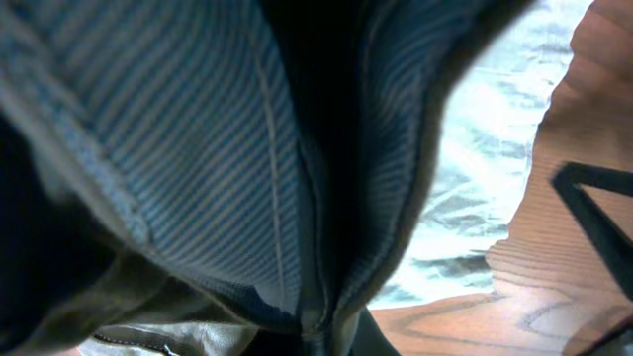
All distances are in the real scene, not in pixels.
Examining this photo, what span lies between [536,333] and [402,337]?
155 millimetres

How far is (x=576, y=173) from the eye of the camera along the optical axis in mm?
195

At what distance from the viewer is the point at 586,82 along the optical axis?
222mm

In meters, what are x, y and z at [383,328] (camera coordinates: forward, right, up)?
(0.291, 0.058, -0.137)

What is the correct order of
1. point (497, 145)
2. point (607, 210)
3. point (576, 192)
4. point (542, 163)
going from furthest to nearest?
1. point (607, 210)
2. point (542, 163)
3. point (497, 145)
4. point (576, 192)

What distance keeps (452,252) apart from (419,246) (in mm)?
31

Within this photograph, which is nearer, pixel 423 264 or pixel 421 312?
pixel 423 264

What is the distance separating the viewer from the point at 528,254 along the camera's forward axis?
28.3 centimetres

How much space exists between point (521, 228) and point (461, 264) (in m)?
0.060

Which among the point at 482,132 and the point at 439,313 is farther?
the point at 439,313

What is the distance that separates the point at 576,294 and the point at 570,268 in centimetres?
4.0

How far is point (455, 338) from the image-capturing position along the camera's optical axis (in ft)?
1.030

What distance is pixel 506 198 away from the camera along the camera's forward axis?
9.61 inches

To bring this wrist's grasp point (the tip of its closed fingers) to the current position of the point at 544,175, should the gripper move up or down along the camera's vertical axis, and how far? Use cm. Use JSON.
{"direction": "up", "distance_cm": 3.6}

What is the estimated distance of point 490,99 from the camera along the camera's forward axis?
20.9 centimetres

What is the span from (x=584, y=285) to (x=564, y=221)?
9.5cm

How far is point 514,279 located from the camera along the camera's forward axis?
0.961ft

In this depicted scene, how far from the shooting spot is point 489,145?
22.2cm

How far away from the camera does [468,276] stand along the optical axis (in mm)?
272

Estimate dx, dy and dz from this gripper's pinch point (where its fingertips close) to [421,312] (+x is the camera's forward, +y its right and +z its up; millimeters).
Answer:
(195, 94, -88)

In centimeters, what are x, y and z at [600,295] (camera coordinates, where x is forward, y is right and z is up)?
(32.4, 28.7, -11.9)

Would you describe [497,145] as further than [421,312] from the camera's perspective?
No

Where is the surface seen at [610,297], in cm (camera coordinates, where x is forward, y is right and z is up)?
(32.8, 30.1, -12.2)

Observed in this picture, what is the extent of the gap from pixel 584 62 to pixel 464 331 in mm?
251

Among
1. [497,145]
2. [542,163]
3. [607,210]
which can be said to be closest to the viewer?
[497,145]

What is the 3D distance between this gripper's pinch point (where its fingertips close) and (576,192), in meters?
0.190
